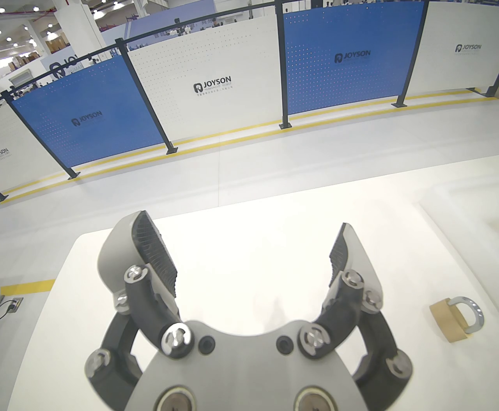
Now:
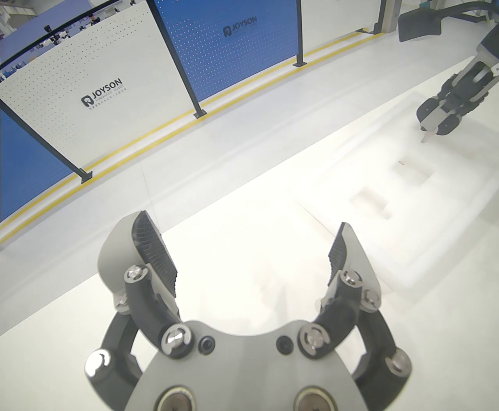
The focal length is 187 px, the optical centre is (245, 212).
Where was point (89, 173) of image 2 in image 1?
[175, 148]
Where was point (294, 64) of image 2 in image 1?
[394, 103]
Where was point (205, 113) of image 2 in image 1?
[290, 126]
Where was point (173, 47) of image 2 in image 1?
[285, 61]
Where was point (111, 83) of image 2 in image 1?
[222, 78]
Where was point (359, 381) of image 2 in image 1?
on the gripper
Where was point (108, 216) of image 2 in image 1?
[178, 187]
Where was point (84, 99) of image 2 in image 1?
[196, 86]
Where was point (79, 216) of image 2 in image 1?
[155, 179]
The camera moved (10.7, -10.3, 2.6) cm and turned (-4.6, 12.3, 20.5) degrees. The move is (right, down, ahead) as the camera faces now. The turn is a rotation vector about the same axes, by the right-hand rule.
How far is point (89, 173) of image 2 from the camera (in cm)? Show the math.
In image 1: (175, 148)
Lens distortion: too large to triangulate
Depth ≈ 188.2 cm
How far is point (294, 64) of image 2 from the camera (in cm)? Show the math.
In image 1: (394, 103)
Lens distortion: too large to triangulate
Depth ≈ 224.4 cm
